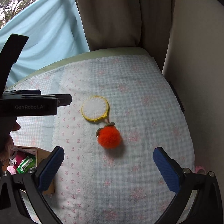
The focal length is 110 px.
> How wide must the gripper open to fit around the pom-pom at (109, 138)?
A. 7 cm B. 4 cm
A
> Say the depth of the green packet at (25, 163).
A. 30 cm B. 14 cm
A
